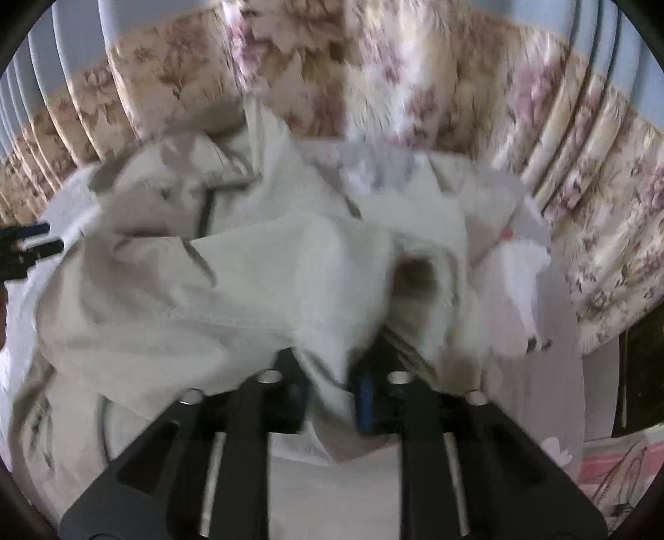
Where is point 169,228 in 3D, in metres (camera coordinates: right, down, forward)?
(-0.148, -0.034, 0.198)

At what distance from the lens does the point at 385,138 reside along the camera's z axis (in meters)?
0.391

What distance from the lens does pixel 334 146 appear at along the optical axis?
32.1cm

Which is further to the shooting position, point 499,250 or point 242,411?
point 499,250

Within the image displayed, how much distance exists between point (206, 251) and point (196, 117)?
26.9cm

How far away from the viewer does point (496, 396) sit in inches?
5.87

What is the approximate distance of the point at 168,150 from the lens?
0.854ft

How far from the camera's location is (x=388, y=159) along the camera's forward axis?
304mm

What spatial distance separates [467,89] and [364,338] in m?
0.470

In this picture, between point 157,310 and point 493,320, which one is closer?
point 157,310

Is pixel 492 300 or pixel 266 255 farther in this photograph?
pixel 492 300

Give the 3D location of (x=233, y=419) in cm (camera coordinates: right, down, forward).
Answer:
(-2.8, 4.3, 5.9)

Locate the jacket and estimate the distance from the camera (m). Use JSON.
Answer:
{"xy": [249, 266], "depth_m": 0.154}

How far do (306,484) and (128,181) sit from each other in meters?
0.364

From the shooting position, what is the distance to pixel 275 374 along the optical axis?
8.0cm

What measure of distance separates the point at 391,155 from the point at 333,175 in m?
0.091

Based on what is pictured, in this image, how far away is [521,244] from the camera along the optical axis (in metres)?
0.229

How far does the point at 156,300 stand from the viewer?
162mm
